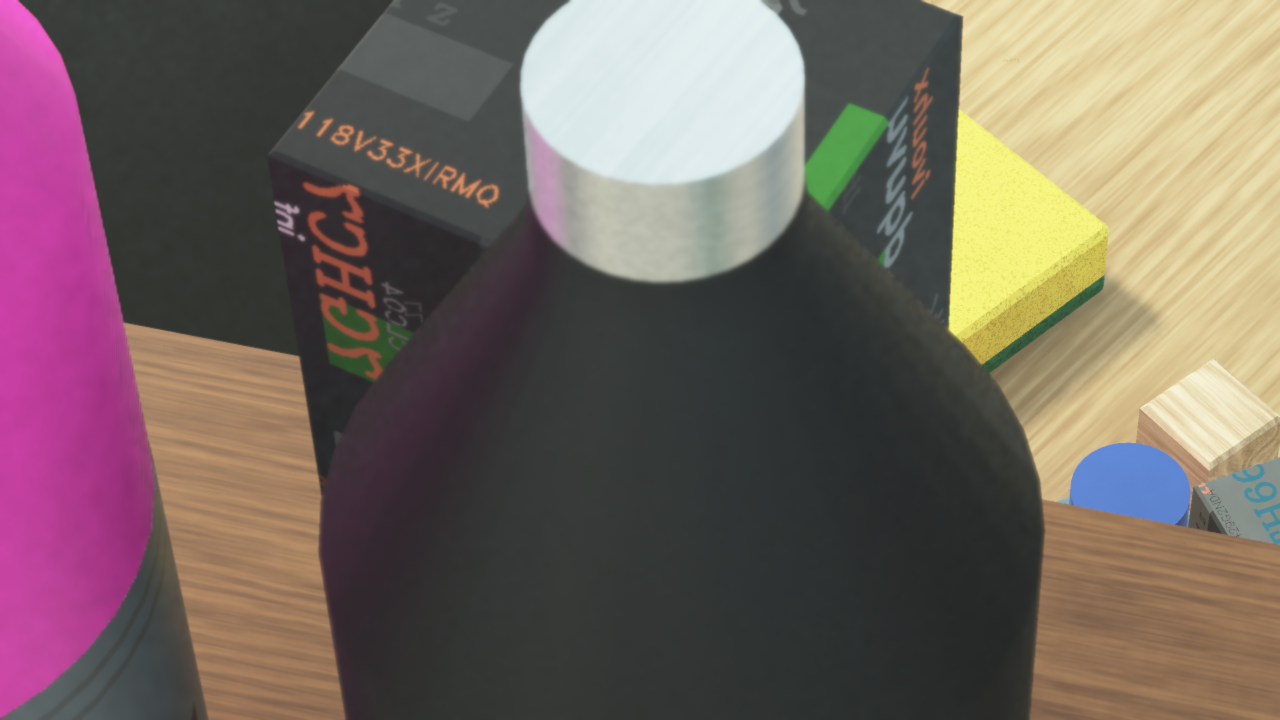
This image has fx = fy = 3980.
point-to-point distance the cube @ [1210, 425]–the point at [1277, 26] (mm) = 191
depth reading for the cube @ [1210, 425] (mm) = 1149
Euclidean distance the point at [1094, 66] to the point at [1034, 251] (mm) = 108
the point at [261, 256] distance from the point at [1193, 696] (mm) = 883
